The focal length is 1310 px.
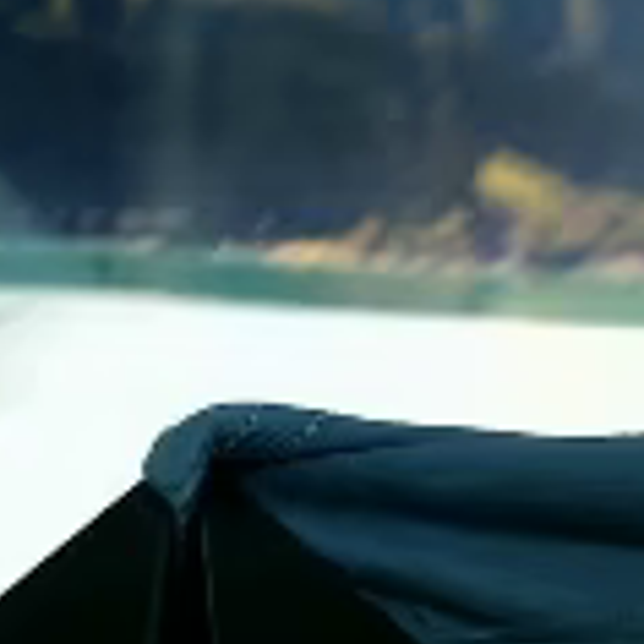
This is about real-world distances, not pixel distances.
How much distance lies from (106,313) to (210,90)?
14.7 cm

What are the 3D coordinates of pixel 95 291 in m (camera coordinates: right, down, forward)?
(-0.127, -0.017, 0.729)

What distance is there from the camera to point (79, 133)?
76.7 cm

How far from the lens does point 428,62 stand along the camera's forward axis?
742 mm

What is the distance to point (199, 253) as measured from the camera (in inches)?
28.61

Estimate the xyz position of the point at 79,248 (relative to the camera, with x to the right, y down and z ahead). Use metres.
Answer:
(-0.138, -0.042, 0.741)

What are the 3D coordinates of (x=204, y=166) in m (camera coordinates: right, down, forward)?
(-0.067, -0.089, 0.746)

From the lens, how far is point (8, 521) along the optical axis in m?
0.690

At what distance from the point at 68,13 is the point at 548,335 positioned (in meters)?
0.356

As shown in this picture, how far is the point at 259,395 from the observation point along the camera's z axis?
69.1 cm

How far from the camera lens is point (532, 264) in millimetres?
688

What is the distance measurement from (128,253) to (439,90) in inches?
7.67

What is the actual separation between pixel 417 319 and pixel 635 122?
15.4cm

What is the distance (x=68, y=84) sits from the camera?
779 millimetres

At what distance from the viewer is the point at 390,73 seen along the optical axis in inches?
29.28

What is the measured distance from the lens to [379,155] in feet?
2.393

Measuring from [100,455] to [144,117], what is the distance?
0.205m

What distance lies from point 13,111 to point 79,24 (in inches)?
2.67
